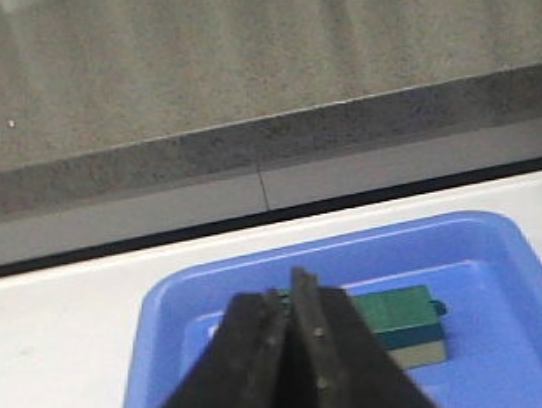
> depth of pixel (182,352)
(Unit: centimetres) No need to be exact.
Around 58 centimetres
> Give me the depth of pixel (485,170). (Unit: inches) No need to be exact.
Around 28 inches
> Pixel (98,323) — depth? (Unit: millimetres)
Around 644 millimetres
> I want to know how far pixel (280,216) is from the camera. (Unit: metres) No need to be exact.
Around 0.73 metres
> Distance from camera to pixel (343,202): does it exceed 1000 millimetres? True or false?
False
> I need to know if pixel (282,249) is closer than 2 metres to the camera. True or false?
True
